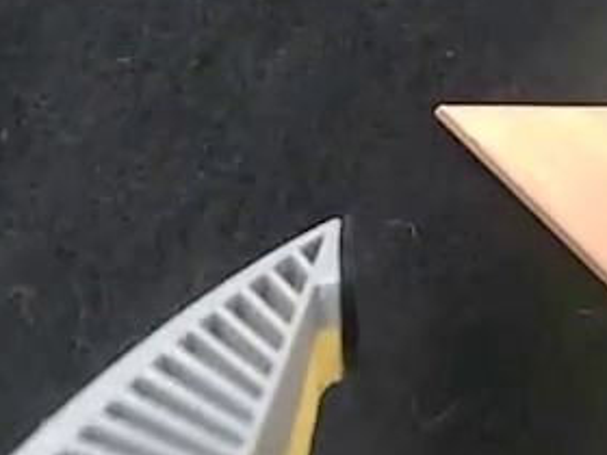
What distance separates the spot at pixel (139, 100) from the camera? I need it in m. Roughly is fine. ~0.16 m
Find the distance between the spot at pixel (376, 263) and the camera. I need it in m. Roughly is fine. ~0.16 m
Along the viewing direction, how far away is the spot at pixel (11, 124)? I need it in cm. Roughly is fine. ~16 cm
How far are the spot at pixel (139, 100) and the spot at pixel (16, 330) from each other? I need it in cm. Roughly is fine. ~4 cm
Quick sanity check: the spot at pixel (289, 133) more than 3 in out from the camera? yes
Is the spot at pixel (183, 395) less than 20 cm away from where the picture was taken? yes
